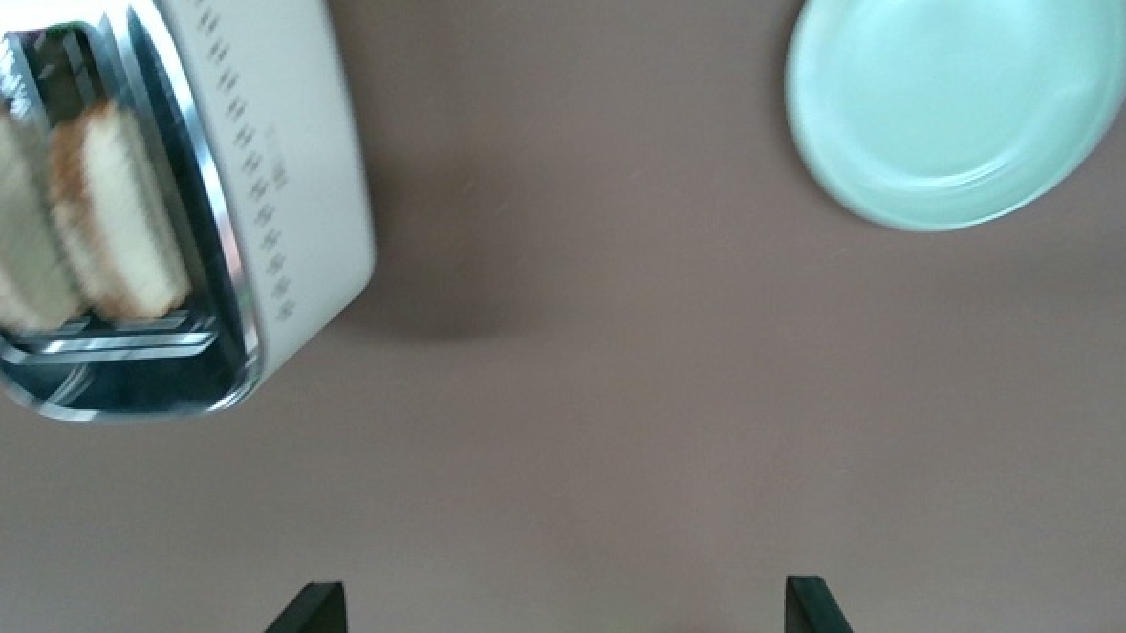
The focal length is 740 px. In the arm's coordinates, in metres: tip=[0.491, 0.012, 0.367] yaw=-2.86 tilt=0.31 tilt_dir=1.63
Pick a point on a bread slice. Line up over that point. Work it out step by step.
Bread slice: at (108, 207)
Spot straight below the gripper: (640, 197)
Gap right in the image ≈ -0.219 m
Gap up in the image ≈ 0.047 m
Image right, in the arm's axes = (cos(yaw), sin(yaw)) = (cos(-2.86), sin(-2.86)) = (-0.961, -0.278)
Image up, in the arm's axes = (-sin(yaw), cos(yaw)) = (0.278, -0.961)
Move = gap right × image right + gap up × image up = -0.219 × (-0.961, -0.278) + 0.047 × (0.278, -0.961) = (0.224, 0.016) m
Goal = tip + move = (0.491, 0.012) + (0.224, 0.016) = (0.715, 0.028) m
Distance to move = √(0.224² + 0.016²) = 0.225 m
Lined up already (within 0.02 m)? 0.225 ≥ 0.02, so no
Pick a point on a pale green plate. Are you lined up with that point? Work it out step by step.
Pale green plate: at (962, 58)
Spot straight below the gripper: (640, 197)
Gap right in the image ≈ 0.200 m
Gap up in the image ≈ 0.090 m
Image right, in the arm's axes = (cos(yaw), sin(yaw)) = (cos(-2.86), sin(-2.86)) = (-0.961, -0.278)
Image up, in the arm's axes = (-sin(yaw), cos(yaw)) = (0.278, -0.961)
Move = gap right × image right + gap up × image up = 0.200 × (-0.961, -0.278) + 0.090 × (0.278, -0.961) = (-0.167, -0.142) m
Goal = tip + move = (0.491, 0.012) + (-0.167, -0.142) = (0.324, -0.130) m
Distance to move = √((-0.167)² + (-0.142)²) = 0.219 m
Lined up (within 0.02 m)? 0.219 ≥ 0.02, so no
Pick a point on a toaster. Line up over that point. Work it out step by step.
Toaster: at (176, 16)
Spot straight below the gripper: (640, 197)
Gap right in the image ≈ -0.195 m
Gap up in the image ≈ 0.121 m
Image right, in the arm's axes = (cos(yaw), sin(yaw)) = (cos(-2.86), sin(-2.86)) = (-0.961, -0.278)
Image up, in the arm's axes = (-sin(yaw), cos(yaw)) = (0.278, -0.961)
Move = gap right × image right + gap up × image up = -0.195 × (-0.961, -0.278) + 0.121 × (0.278, -0.961) = (0.221, -0.062) m
Goal = tip + move = (0.491, 0.012) + (0.221, -0.062) = (0.712, -0.050) m
Distance to move = √(0.221² + (-0.062)²) = 0.230 m
Lined up already (within 0.02 m)? 0.230 ≥ 0.02, so no
